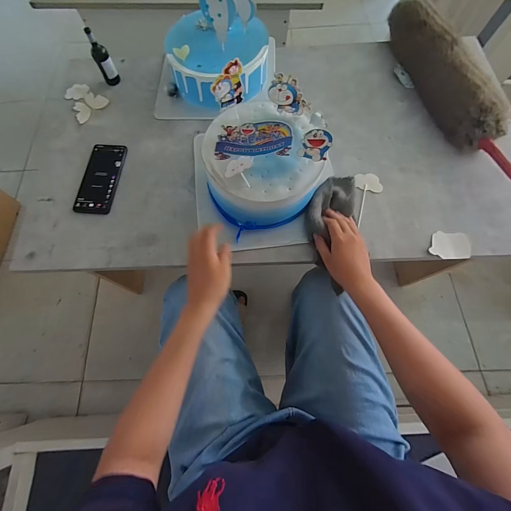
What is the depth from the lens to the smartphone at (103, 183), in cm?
55.4
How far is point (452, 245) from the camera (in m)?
0.47
